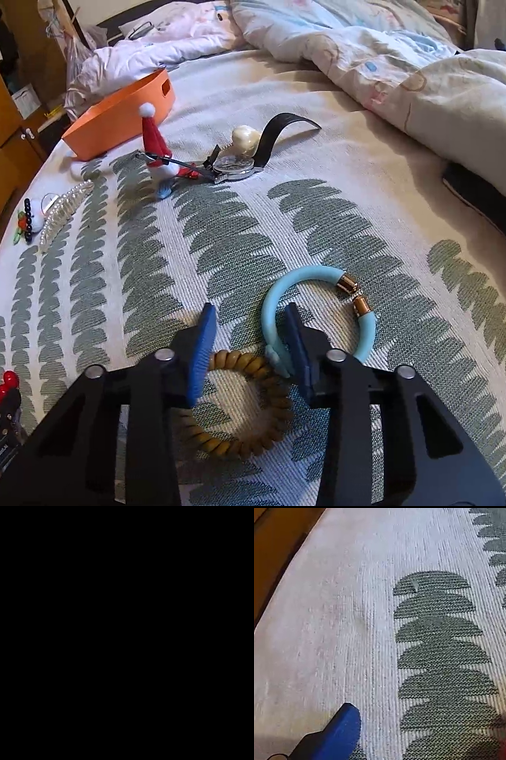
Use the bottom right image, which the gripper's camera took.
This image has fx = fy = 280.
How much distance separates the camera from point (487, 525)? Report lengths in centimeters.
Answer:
18.0 centimeters
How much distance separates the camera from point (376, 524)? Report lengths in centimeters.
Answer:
22.3 centimeters
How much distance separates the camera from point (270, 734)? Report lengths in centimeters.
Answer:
15.0 centimeters
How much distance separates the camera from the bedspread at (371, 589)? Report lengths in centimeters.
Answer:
17.5 centimeters
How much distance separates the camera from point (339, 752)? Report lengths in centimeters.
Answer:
9.9 centimeters
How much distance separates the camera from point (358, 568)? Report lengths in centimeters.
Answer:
19.3 centimeters
